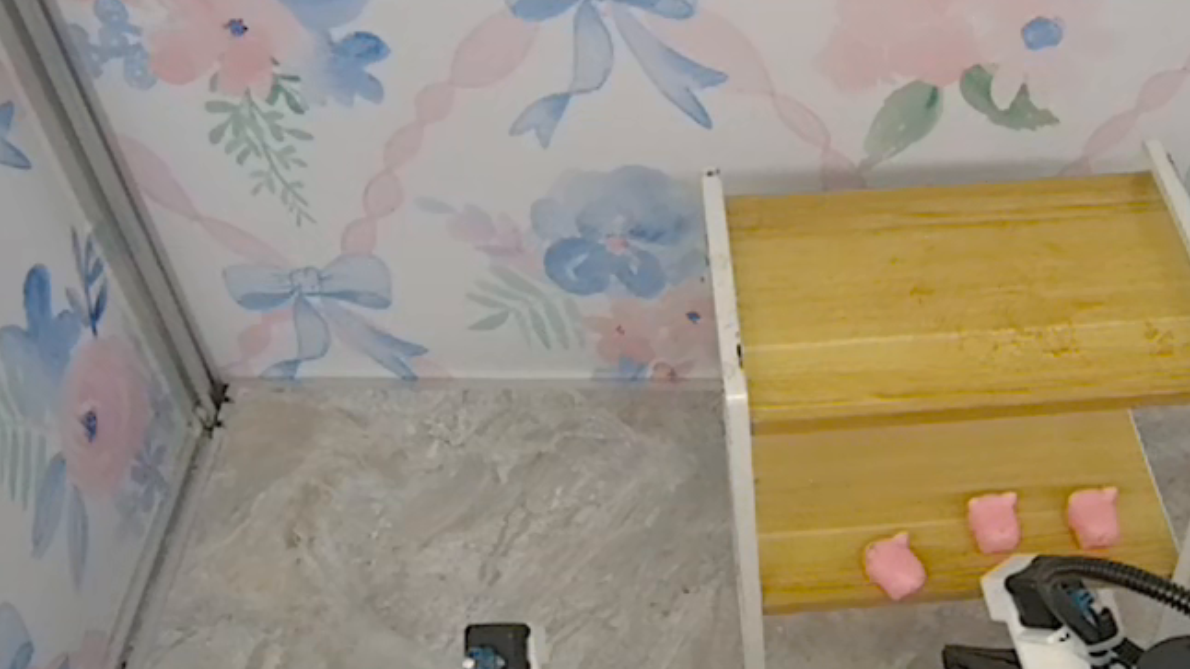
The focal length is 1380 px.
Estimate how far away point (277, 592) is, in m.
1.09
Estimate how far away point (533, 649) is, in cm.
80.4
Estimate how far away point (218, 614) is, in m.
1.08
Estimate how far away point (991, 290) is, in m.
0.82
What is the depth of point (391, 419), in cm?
120.7
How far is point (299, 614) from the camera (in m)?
1.08
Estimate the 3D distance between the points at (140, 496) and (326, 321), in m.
0.22
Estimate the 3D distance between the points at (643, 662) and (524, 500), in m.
0.20
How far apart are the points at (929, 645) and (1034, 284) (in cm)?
33.6
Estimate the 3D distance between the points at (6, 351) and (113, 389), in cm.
16.7
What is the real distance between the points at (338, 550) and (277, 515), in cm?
6.6
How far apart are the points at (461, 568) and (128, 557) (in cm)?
30.5
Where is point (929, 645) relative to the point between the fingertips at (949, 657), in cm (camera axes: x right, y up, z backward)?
1.2, -1.2, -22.4
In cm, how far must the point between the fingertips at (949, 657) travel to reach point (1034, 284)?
22.9
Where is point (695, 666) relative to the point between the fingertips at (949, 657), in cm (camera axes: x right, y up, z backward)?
-16.7, -2.6, -21.2
